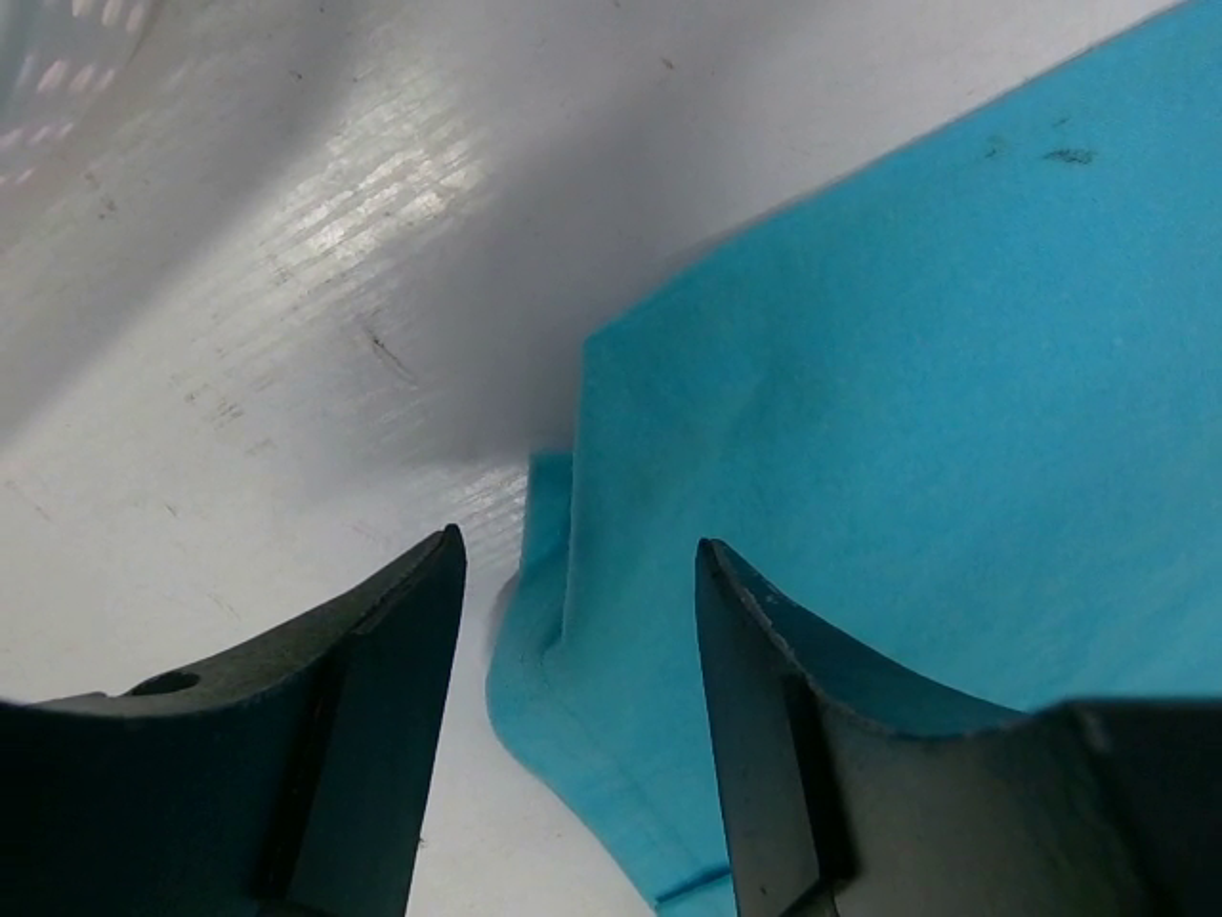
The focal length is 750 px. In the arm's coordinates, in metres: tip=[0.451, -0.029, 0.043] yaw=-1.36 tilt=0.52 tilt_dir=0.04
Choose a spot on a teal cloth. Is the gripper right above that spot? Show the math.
Teal cloth: pixel (930, 392)
Where the gripper would land: (573, 503)
Error right in the image ≈ 0.084 m
Error up in the image ≈ 0.024 m
Image right, in the arm's axes = (cos(yaw), sin(yaw)) = (cos(-1.36), sin(-1.36)) = (0.209, -0.978)
Image up, in the arm's axes = (-sin(yaw), cos(yaw)) = (0.978, 0.209)
Move = error right * image right + error up * image up = 0.084 * (0.209, -0.978) + 0.024 * (0.978, 0.209) = (0.041, -0.077) m
New position = tip + move = (0.451, -0.029) + (0.041, -0.077) = (0.492, -0.106) m
Distance to move = sqrt(0.041^2 + (-0.077)^2) = 0.087 m
Lined up (within 0.02 m)? 0.087 >= 0.02, so no
